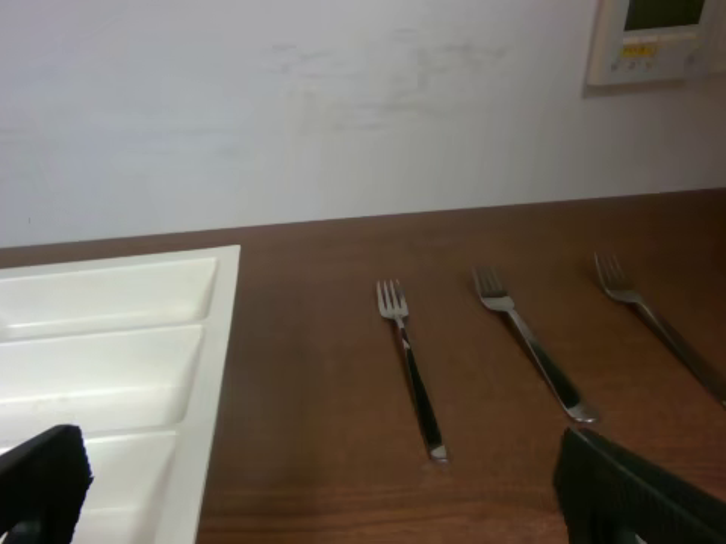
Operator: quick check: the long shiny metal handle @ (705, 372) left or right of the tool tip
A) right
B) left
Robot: A
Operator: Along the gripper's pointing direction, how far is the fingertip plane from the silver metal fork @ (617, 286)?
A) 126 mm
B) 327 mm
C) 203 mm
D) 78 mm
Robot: B
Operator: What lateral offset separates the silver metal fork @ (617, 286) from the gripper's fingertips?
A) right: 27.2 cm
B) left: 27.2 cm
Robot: A
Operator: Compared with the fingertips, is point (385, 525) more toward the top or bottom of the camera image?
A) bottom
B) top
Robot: A
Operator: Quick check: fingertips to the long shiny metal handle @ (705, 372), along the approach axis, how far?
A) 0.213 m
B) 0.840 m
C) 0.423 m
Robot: A
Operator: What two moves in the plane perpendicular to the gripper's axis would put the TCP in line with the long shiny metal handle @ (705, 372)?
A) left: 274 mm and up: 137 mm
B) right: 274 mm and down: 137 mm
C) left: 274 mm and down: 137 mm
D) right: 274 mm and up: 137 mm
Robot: B
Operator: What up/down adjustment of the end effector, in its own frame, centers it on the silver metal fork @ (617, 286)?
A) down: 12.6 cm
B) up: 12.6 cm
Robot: A
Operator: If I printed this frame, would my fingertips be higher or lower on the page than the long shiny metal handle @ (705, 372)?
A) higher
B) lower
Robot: B
